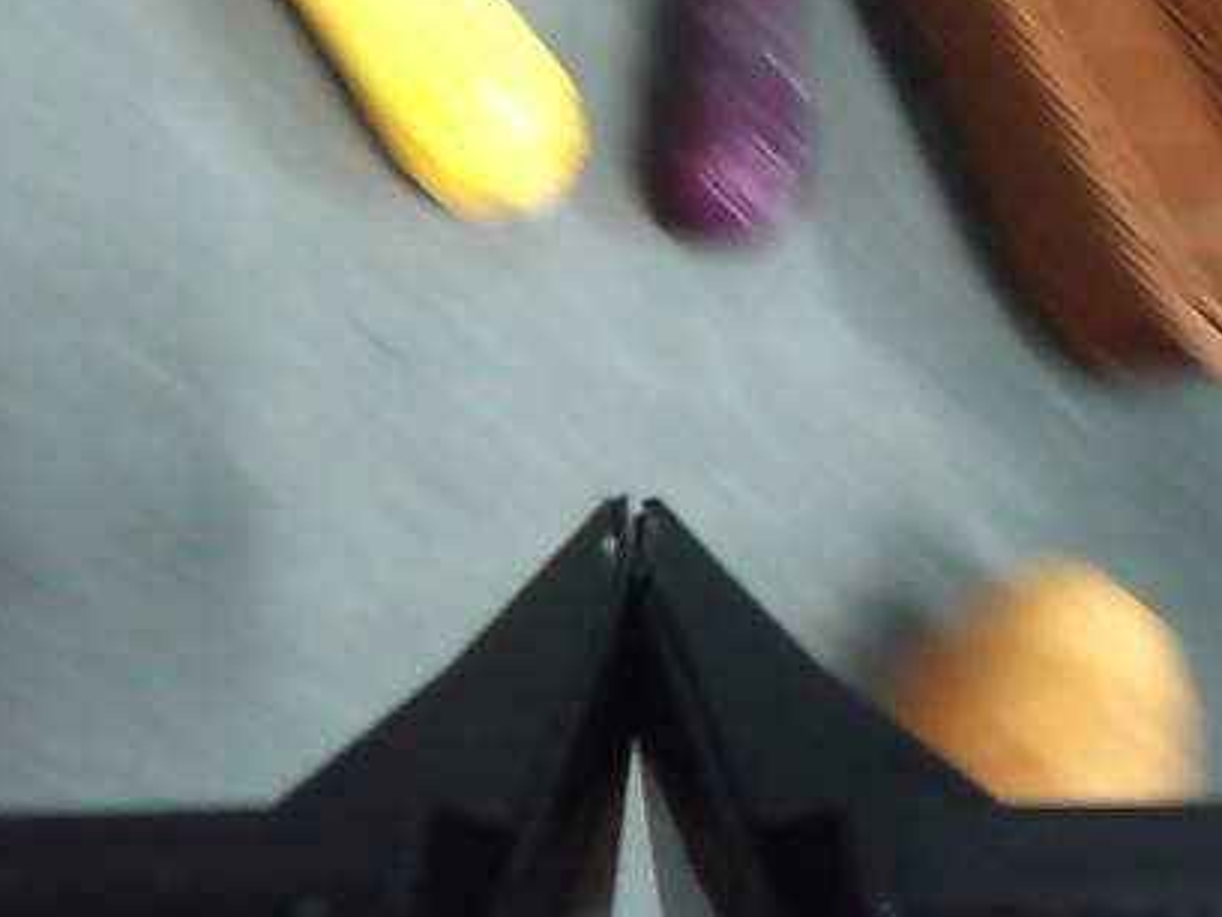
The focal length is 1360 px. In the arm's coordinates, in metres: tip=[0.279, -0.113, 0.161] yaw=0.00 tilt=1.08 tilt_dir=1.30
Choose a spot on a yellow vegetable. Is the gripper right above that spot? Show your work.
Yellow vegetable: pixel (465, 97)
Spot straight below the gripper: (249, 891)
Offset right in the picture: about 0.011 m
Offset up in the picture: about 0.159 m
Picture right, in the arm's axes = (cos(yaw), sin(yaw)) = (cos(0.00), sin(0.00)) = (1.000, 0.000)
Picture up, in the arm's axes = (-sin(yaw), cos(yaw)) = (0.000, 1.000)
Move = offset right * picture right + offset up * picture up = 0.011 * (1.000, 0.000) + 0.159 * (0.000, 1.000) = (0.011, 0.159) m
Goal = tip + move = (0.279, -0.113) + (0.011, 0.159) = (0.290, 0.046) m
Length of the move = sqrt(0.011^2 + 0.159^2) = 0.159 m
Lined up (within 0.02 m)? 0.159 >= 0.02, so no
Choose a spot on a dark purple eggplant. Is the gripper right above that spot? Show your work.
Dark purple eggplant: pixel (732, 136)
Spot straight below the gripper: (249, 891)
Offset right in the picture: about 0.084 m
Offset up in the picture: about 0.180 m
Picture right, in the arm's axes = (cos(yaw), sin(yaw)) = (cos(0.00), sin(0.00)) = (1.000, 0.000)
Picture up, in the arm's axes = (-sin(yaw), cos(yaw)) = (0.000, 1.000)
Move = offset right * picture right + offset up * picture up = 0.084 * (1.000, 0.000) + 0.180 * (0.000, 1.000) = (0.084, 0.180) m
Goal = tip + move = (0.279, -0.113) + (0.084, 0.180) = (0.363, 0.067) m
Length of the move = sqrt(0.084^2 + 0.180^2) = 0.199 m
Lined up (within 0.02 m)? 0.199 >= 0.02, so no
